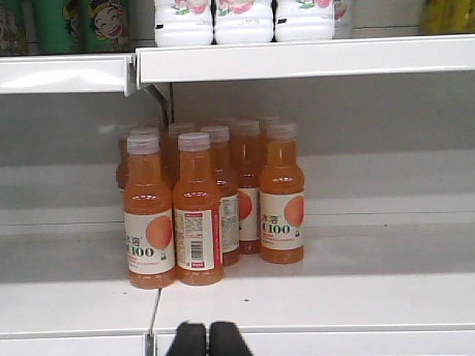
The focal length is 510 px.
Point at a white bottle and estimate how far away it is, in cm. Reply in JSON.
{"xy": [183, 21], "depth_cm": 53.6}
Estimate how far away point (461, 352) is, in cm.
56.3
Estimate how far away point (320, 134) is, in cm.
84.0
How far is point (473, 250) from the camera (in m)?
0.757
